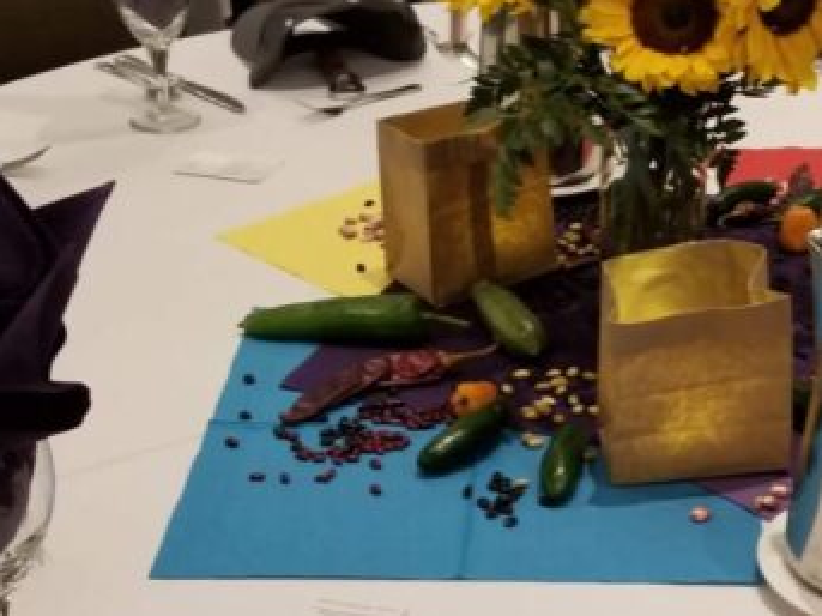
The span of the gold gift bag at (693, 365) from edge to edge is 0.13 metres.
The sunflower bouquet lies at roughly 1.74 metres from the camera.
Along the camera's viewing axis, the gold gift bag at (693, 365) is 1.69 metres out.
